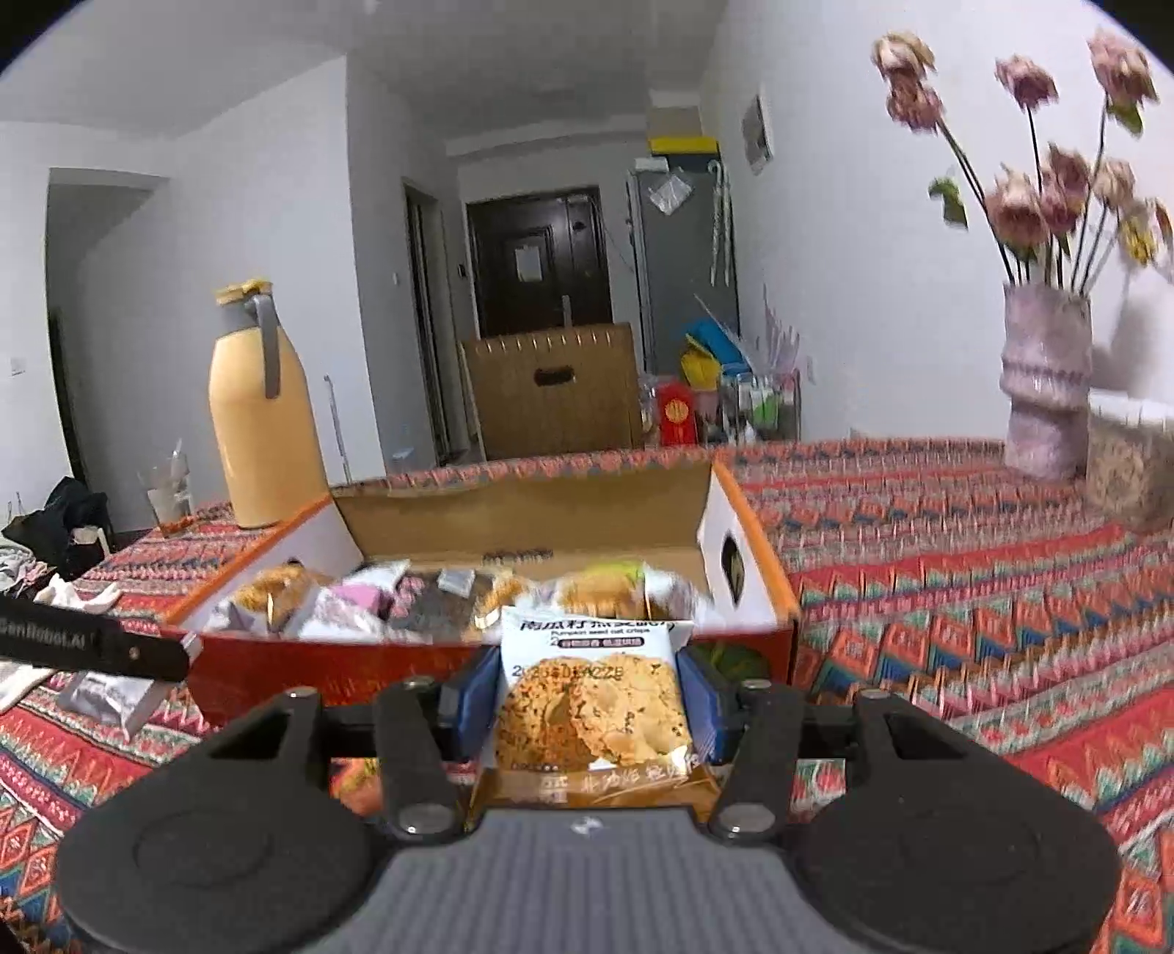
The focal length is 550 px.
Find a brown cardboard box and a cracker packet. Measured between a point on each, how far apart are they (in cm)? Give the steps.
Brown cardboard box: pixel (548, 392), depth ≈ 119.7 cm
Cracker packet: pixel (588, 730), depth ≈ 11.8 cm
Gap across the image ≈ 36.5 cm
Depth gap = 119.7 − 11.8 = 107.9 cm
Straight-line distance = √(gap across the image² + depth gap²) = √(36.5² + 107.9²) = 113.9 cm
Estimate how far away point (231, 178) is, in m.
2.13
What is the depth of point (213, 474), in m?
2.84
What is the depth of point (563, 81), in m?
2.91
